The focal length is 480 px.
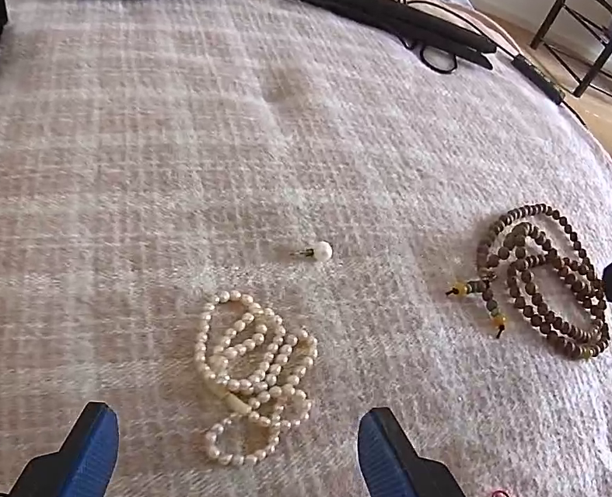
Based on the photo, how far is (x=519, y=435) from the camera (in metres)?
0.189

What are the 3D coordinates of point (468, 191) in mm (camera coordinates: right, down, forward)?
(100, -35, 280)

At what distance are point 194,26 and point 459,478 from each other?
0.315 m

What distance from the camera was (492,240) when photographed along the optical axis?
25.6cm

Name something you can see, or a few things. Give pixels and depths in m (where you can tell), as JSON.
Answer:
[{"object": "white pearl strand", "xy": [254, 373]}, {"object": "loose pearl stud", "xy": [320, 250], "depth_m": 0.208}]

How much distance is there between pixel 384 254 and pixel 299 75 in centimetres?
14.3

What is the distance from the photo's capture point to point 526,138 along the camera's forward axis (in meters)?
0.362

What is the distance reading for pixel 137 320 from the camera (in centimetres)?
16.5

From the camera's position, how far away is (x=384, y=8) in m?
0.391

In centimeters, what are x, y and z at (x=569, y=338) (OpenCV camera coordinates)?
(14.6, 4.5, 23.2)

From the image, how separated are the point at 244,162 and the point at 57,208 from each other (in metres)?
0.092

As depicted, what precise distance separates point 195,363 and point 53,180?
0.105 metres

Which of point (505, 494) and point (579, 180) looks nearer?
point (505, 494)

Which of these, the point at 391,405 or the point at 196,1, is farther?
the point at 196,1

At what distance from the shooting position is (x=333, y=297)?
0.200 m

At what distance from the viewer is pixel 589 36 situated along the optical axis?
1.890m

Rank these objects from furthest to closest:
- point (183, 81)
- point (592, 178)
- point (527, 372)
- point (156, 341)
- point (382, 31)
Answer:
point (382, 31)
point (592, 178)
point (183, 81)
point (527, 372)
point (156, 341)

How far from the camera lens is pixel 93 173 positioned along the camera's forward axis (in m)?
0.199
